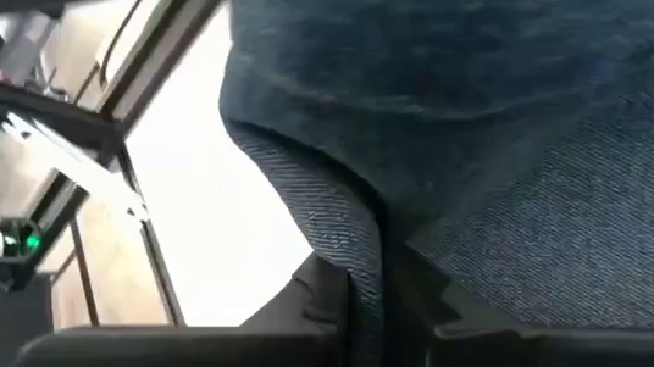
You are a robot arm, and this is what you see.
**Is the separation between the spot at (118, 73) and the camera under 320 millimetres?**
No.

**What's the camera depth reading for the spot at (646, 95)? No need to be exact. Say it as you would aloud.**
One hundred forty-seven millimetres.

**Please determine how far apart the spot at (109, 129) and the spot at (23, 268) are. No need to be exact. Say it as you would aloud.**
Two hundred eighteen millimetres.

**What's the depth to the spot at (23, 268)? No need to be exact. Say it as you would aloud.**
Four hundred seventy-seven millimetres.

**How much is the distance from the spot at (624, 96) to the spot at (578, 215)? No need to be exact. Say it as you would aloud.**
Forty-seven millimetres.

